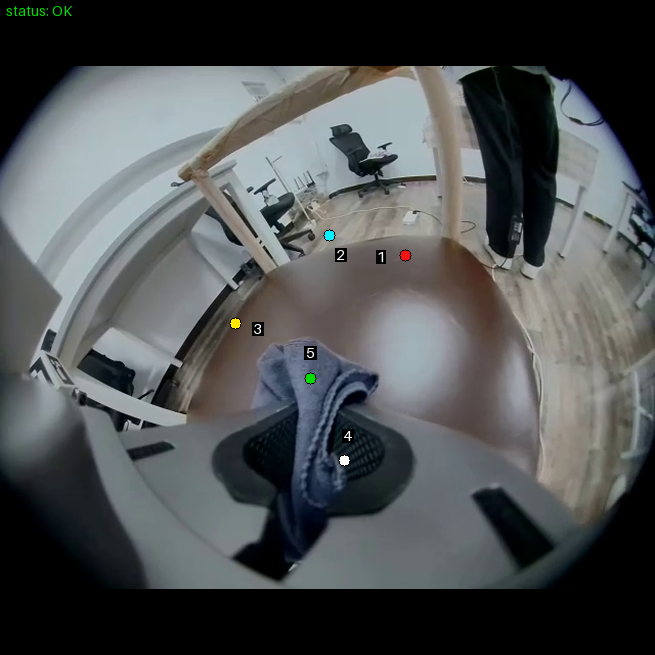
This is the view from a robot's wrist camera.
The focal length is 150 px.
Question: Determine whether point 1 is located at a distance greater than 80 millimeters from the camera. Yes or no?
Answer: yes

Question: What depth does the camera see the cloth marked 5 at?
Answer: Roughly 74 millimeters from the viewpoint.

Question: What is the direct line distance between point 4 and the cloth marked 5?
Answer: They're about 47 millimeters apart.

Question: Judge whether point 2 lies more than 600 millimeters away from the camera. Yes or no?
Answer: yes

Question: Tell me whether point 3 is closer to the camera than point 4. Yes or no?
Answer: no

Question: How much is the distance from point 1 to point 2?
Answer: Somewhere around 1335 millimeters.

